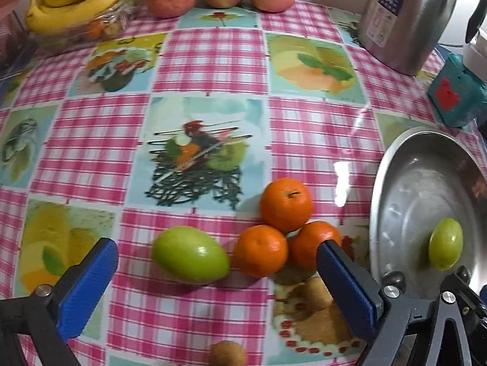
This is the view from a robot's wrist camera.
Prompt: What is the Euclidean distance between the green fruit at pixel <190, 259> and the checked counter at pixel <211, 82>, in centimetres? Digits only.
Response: 18.2

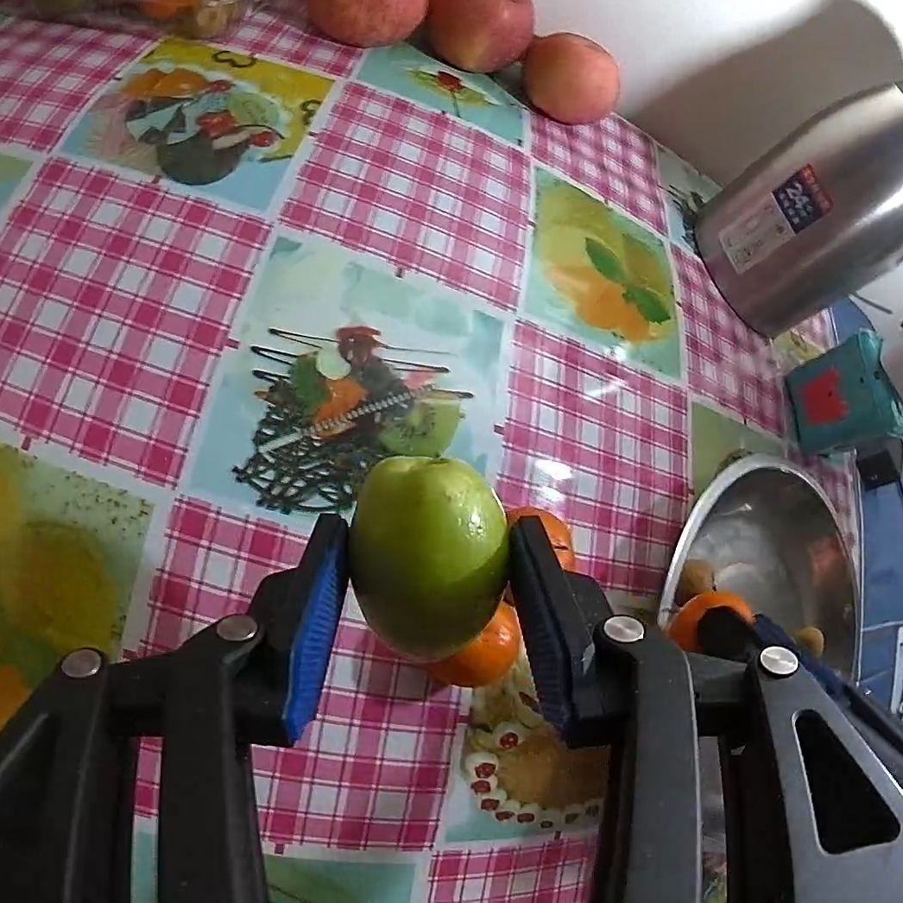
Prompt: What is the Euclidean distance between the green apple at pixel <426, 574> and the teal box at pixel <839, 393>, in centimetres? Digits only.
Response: 36.9

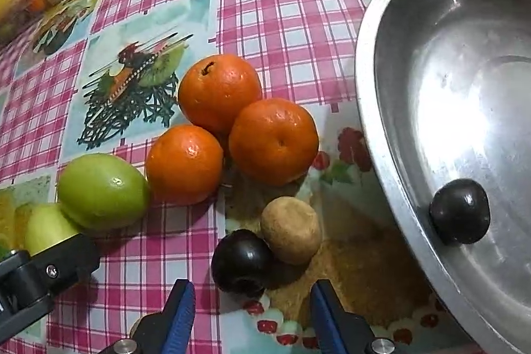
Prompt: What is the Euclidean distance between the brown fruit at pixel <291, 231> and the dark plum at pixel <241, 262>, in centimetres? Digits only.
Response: 2.2

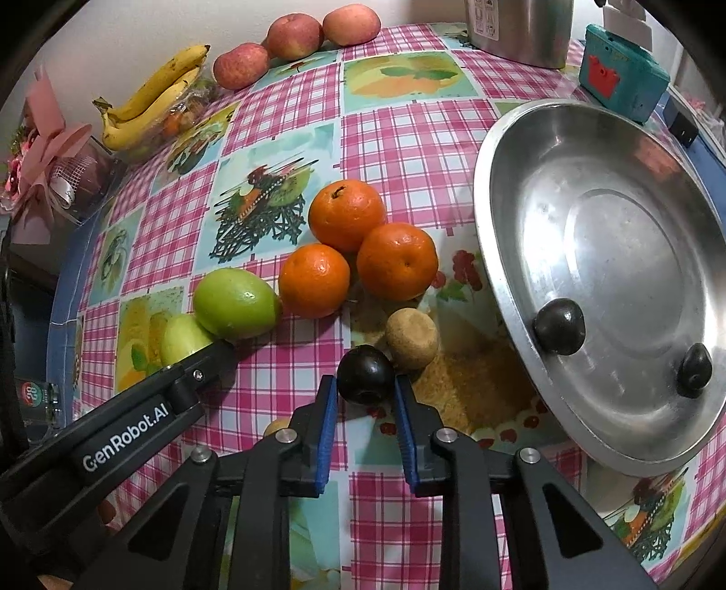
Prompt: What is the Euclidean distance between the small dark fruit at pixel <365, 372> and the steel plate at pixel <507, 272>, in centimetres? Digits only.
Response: 7.4

